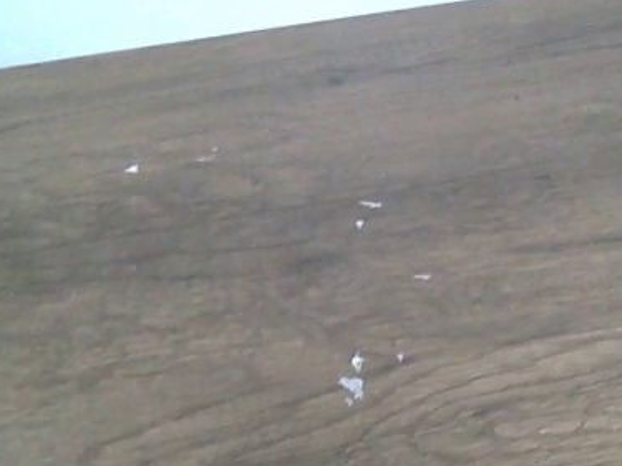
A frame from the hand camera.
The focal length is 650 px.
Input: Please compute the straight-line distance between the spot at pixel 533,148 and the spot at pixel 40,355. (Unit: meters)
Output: Straight line: 0.362 meters.
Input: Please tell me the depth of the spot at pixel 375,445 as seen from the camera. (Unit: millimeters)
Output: Approximately 336 millimeters.
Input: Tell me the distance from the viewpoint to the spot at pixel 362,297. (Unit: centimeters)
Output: It's about 40.0 centimeters away.
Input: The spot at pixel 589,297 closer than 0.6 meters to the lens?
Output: Yes.
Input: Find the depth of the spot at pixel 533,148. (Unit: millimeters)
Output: I'd say 473 millimeters.
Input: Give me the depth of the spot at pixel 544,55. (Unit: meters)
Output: Close to 0.544 meters.
